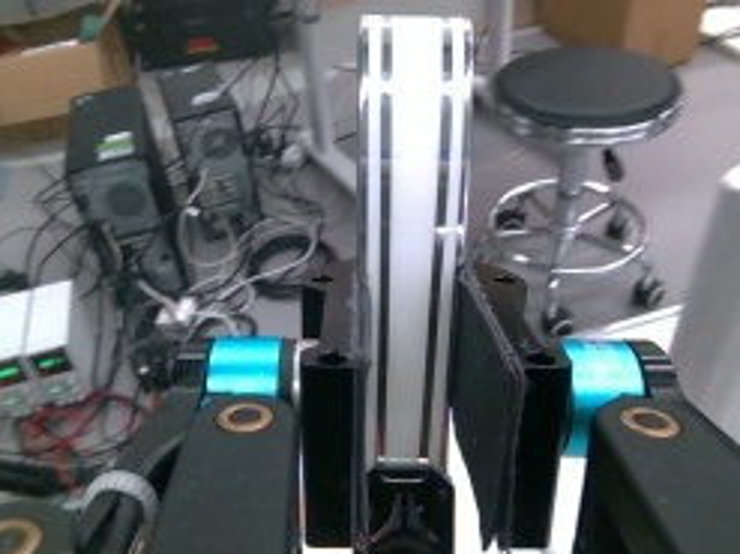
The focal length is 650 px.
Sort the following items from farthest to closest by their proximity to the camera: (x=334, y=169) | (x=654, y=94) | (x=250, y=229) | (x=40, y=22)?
1. (x=40, y=22)
2. (x=334, y=169)
3. (x=250, y=229)
4. (x=654, y=94)

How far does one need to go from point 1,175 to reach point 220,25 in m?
0.949

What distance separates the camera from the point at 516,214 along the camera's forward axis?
4.807ft

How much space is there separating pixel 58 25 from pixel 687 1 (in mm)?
2063

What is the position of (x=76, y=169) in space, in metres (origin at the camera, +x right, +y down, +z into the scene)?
(-0.578, -0.212, 1.259)

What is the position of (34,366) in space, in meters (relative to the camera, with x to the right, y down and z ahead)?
(-0.624, 0.167, 1.179)

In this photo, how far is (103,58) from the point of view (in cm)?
209.2

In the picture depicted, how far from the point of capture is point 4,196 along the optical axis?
6.367 ft

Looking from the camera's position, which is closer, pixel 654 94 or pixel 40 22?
pixel 654 94

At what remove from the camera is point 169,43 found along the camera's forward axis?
242.2cm

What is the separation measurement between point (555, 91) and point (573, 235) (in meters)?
0.346

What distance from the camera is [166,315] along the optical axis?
4.528ft

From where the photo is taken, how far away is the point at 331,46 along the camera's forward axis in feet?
5.668

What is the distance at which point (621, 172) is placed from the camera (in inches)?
42.86

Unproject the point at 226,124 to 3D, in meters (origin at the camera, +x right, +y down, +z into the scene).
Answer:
(-0.324, -0.343, 1.457)

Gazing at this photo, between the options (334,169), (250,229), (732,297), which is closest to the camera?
(732,297)

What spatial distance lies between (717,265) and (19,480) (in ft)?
3.836

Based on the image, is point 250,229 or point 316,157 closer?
point 250,229

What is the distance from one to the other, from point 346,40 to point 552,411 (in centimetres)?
177.2

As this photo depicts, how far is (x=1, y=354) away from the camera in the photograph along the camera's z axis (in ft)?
3.818

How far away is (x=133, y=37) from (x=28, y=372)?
1631 mm

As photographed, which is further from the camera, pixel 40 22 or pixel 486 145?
pixel 40 22

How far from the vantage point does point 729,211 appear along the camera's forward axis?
94 millimetres
